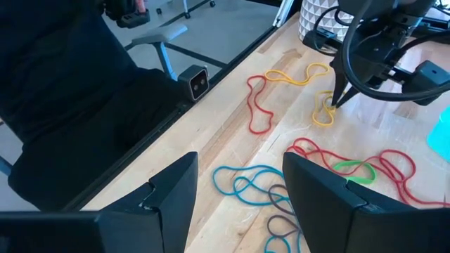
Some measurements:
Estimate how far the teal bin located at (439,135) sits to the left or right of the gripper tips. I need it in m.
=> Estimate: 0.284 m to the right.
If the gripper moves 0.3 m in the direction it points, is it still short of the teal bin located at (439,135), or not? Reply YES or NO.
=> NO
